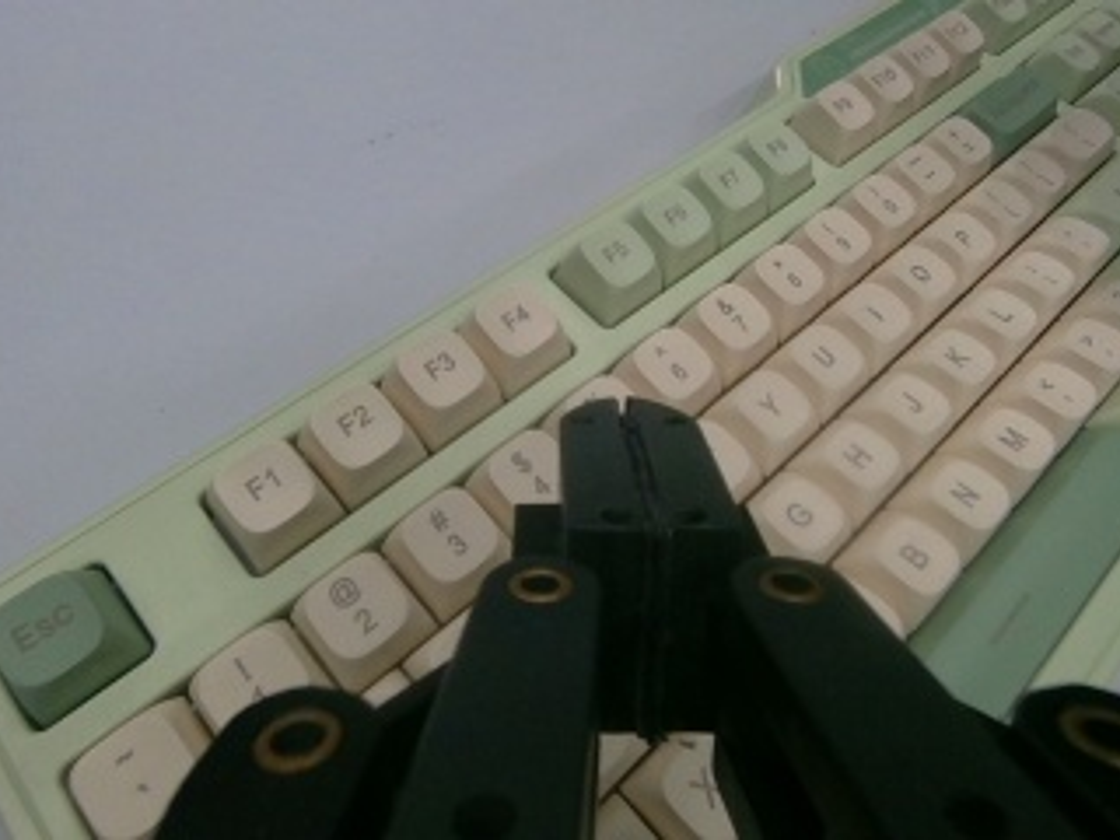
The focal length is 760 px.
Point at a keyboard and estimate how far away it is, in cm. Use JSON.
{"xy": [915, 285], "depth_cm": 17.4}
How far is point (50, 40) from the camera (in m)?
0.261
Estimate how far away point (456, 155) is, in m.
0.237
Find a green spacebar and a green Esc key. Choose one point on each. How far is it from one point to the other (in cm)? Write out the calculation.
Green spacebar: pixel (988, 638), depth ≈ 13.1 cm
Green Esc key: pixel (64, 638), depth ≈ 11.5 cm
Difference across the image ≈ 15.0 cm
Depth difference = 13.1 − 11.5 = 1.6 cm
Distance = √(difference across the image² + depth difference²) = √(15.0² + 1.6²) = 15.1 cm
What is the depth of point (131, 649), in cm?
12.1
